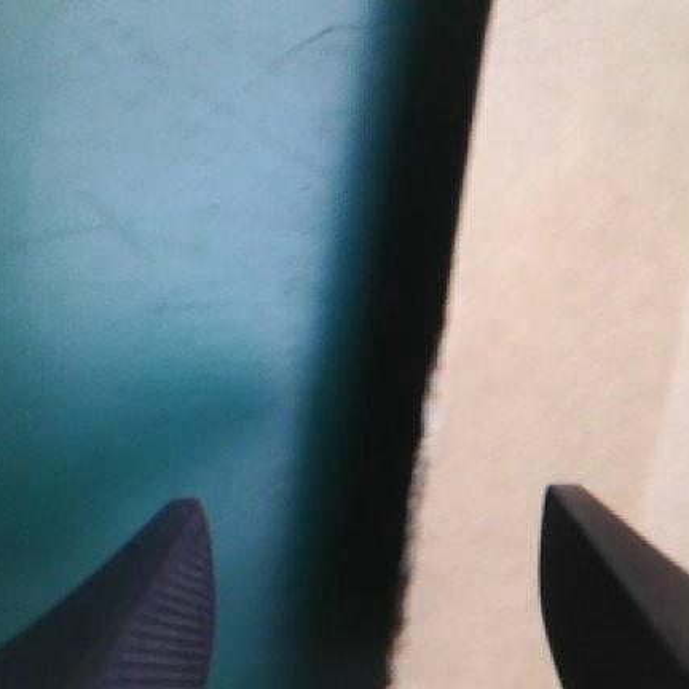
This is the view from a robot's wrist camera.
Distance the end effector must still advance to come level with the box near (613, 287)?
97 millimetres

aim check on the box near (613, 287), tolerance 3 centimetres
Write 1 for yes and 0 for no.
0

